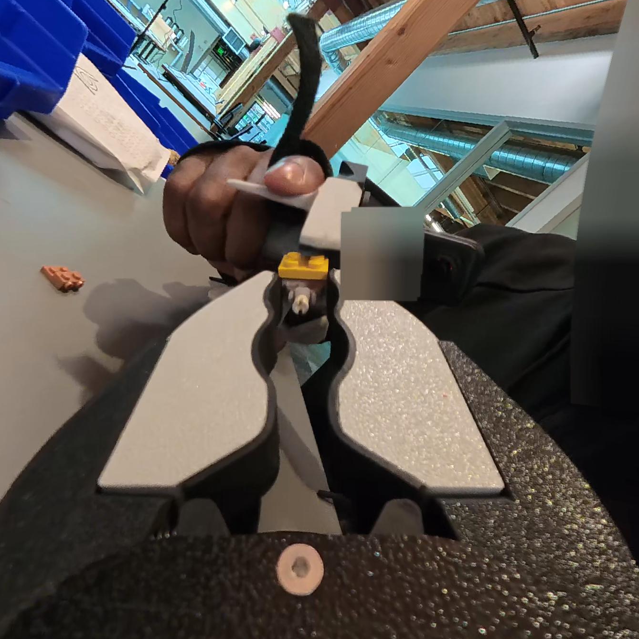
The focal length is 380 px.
From the lens, the spot at pixel x=87, y=454 is about 6.6 centimeters away.
The distance from the camera to the spot at pixel x=15, y=74 is 24.9 centimeters.
The distance between the lens and the spot at pixel x=489, y=242 is 41.6 centimeters.
